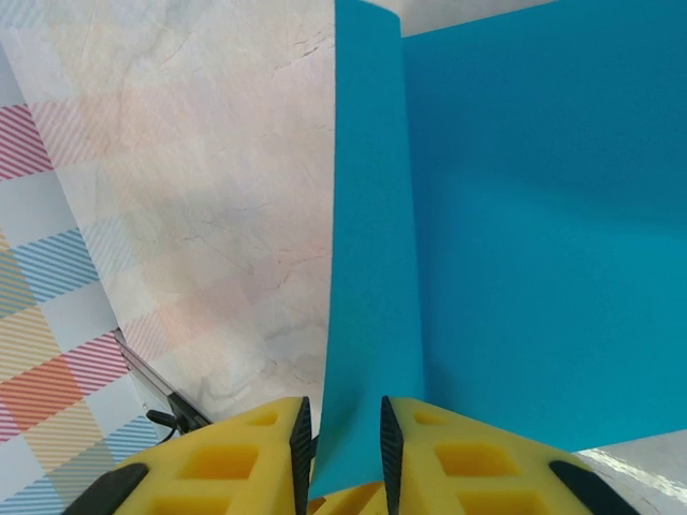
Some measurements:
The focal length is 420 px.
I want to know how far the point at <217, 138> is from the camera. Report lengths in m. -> 0.229
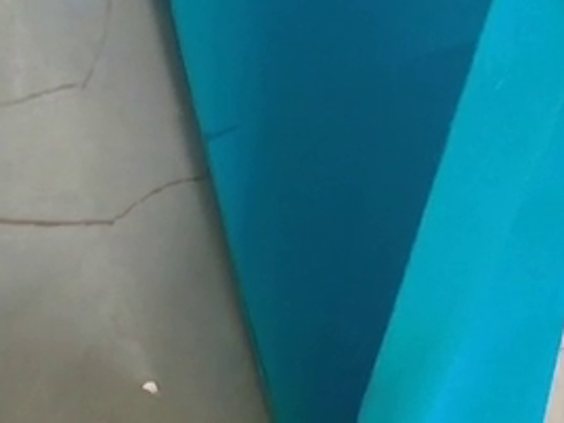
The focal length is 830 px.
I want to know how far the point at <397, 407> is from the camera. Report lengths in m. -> 0.094
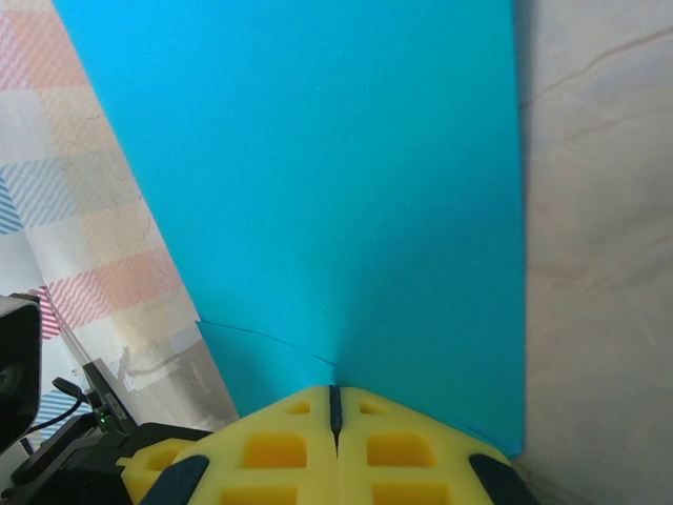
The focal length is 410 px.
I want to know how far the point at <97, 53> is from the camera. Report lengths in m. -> 0.101
